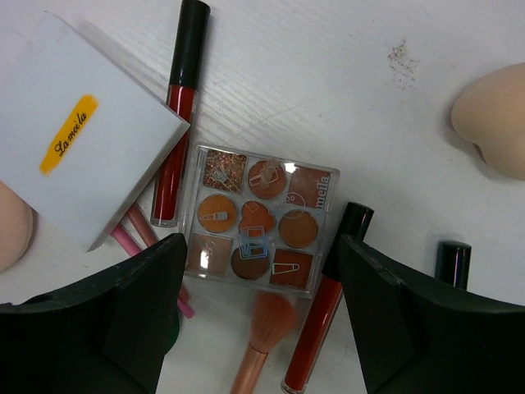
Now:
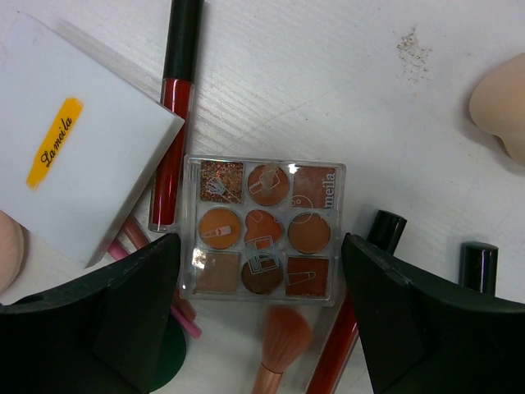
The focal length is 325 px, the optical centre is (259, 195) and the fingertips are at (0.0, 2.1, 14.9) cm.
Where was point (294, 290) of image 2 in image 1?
[278, 279]
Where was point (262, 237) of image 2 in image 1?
[255, 227]
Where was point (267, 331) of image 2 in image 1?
[253, 314]
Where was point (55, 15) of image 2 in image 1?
[76, 14]
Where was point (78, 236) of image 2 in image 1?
[84, 220]
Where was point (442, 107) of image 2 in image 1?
[427, 114]
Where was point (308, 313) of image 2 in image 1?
[291, 300]
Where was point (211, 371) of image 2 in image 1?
[201, 349]
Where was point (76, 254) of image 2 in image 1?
[80, 237]
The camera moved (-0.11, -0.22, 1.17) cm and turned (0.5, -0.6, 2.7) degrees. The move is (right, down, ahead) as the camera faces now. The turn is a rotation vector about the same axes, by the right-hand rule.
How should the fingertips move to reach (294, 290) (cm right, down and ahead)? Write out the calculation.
Same point in image 1: (278, 279)
Lens distortion: small
Corrected for the turn = (278, 279) rotated by (-0.5, 0.6, -2.7) degrees = (285, 281)
Parallax in x = 285 − 294 = -9 px, too small to triangulate
Estimated depth ≈ 14.7 cm
Right of the camera = (x − centre x) × depth ÷ focal length = (294 − 259) × 14.7 ÷ 325 = 1.6 cm
Down from the camera = (y − centre y) × depth ÷ focal length = (290 − 195) × 14.7 ÷ 325 = 4.3 cm
From the fingertips = (right, down, depth) − fingertips = (1.6, 4.3, 14.7) − (0.0, 2.1, 14.9) = (1.6, 2.2, -0.2) cm
Between the fingers? maybe
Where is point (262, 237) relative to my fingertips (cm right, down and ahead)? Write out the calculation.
Same point in image 1: (255, 227)
Lens distortion: small
Corrected for the turn = (255, 227) rotated by (-0.5, 0.6, -2.7) degrees = (260, 230)
Parallax in y = 230 − 237 = -7 px, too small to triangulate
Estimated depth ≈ 14.4 cm
Right of the camera = (x − centre x) × depth ÷ focal length = (262 − 259) × 14.4 ÷ 325 = 0.1 cm
Down from the camera = (y − centre y) × depth ÷ focal length = (237 − 195) × 14.4 ÷ 325 = 1.9 cm
From the fingertips = (right, down, depth) − fingertips = (0.1, 1.9, 14.4) − (0.0, 2.1, 14.9) = (0.1, -0.2, -0.5) cm
Between the fingers? yes
